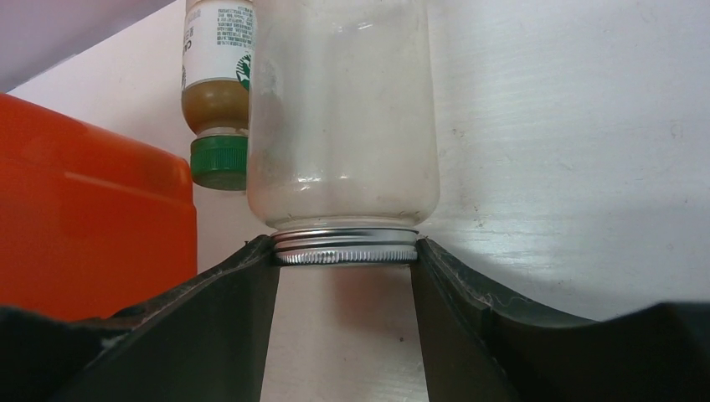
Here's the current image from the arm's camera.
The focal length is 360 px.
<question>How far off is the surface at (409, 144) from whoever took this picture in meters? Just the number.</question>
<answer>0.129</answer>
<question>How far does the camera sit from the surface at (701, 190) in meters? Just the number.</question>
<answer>0.115</answer>
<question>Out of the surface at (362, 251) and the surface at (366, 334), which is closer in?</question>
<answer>surface at (362, 251)</answer>
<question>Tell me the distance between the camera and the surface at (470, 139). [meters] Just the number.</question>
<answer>0.156</answer>
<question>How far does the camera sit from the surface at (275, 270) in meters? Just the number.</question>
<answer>0.135</answer>
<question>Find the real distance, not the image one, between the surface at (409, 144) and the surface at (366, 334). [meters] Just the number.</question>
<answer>0.090</answer>
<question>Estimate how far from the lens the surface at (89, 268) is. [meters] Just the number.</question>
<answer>0.175</answer>
